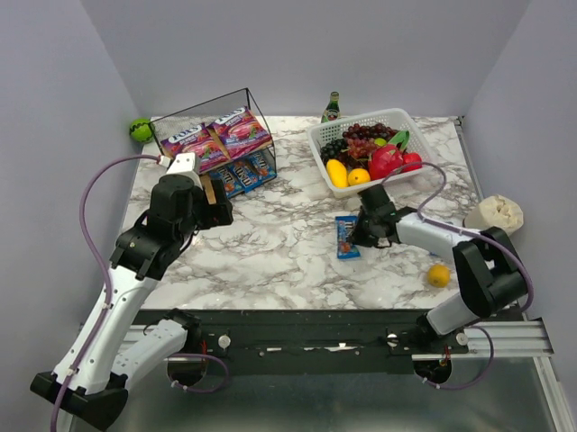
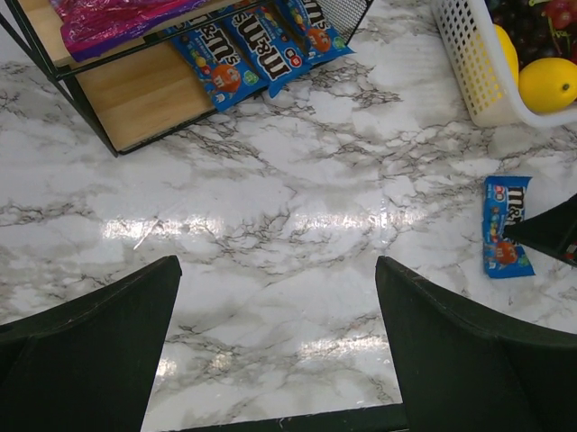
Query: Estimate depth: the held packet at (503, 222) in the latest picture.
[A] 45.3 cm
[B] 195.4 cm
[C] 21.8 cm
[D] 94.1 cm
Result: A
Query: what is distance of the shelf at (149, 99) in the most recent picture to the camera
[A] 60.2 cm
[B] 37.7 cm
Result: B
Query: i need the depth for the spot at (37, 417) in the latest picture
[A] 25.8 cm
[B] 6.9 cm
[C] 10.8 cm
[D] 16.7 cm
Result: B
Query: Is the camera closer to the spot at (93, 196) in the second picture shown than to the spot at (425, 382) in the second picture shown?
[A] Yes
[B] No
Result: B
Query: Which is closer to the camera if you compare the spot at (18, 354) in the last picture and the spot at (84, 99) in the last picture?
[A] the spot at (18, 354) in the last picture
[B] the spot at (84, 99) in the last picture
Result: A
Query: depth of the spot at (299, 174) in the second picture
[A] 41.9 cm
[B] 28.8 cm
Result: A
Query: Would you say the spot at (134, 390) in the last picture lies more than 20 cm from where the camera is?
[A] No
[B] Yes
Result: A
